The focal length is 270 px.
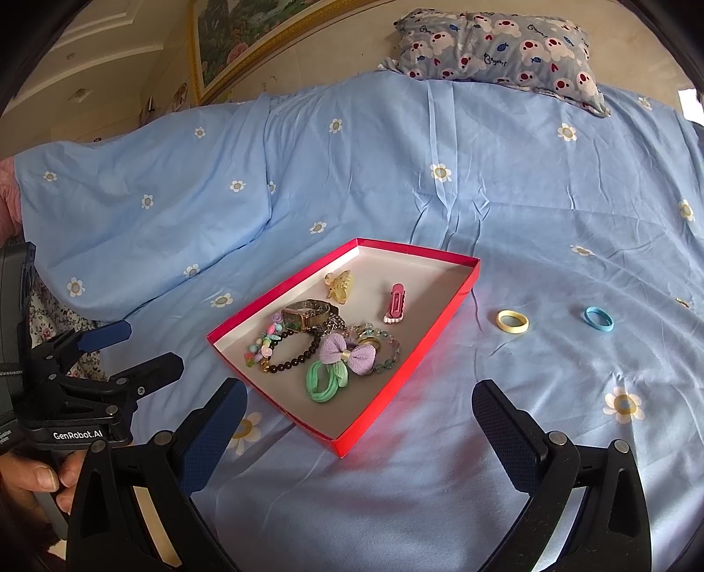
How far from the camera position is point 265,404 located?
22.5cm

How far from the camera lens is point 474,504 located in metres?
0.113

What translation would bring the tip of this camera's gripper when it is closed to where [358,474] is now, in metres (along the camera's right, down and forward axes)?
(0.000, 0.076, 0.023)

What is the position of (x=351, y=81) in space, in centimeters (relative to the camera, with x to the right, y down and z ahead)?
(-1.7, -62.4, 58.0)

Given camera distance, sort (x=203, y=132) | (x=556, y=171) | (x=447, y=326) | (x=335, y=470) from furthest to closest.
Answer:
(x=203, y=132), (x=556, y=171), (x=447, y=326), (x=335, y=470)

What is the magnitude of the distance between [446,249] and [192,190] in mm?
728

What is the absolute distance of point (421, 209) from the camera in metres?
0.539

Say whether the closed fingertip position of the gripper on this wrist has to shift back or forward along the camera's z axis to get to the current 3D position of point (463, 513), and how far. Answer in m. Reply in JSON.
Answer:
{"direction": "back", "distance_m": 0.019}

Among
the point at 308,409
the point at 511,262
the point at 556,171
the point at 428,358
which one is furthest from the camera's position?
the point at 556,171

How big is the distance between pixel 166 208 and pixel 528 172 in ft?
2.990

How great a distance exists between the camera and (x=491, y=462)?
0.442 ft

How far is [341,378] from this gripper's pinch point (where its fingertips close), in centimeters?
8.9

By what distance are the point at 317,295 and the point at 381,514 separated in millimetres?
286

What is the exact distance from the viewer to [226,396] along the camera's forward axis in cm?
8.7

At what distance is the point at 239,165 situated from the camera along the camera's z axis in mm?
756

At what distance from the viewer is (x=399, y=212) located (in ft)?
1.843

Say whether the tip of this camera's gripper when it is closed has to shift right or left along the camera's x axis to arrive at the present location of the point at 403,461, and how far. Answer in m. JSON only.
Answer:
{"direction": "right", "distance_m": 0.029}

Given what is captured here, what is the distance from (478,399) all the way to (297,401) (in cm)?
16.6

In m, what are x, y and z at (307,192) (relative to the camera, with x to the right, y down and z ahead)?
(-0.144, -0.311, 0.721)

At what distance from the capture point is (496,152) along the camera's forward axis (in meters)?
0.459

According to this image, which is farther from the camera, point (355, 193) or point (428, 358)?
point (355, 193)

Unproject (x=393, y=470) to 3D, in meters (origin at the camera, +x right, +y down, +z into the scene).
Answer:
(0.023, 0.109, 0.151)

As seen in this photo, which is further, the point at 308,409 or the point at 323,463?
the point at 308,409

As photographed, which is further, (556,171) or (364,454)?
(556,171)

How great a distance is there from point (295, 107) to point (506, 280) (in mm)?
829

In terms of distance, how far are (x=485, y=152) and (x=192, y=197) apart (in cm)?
78.6

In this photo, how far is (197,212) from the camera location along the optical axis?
658 mm
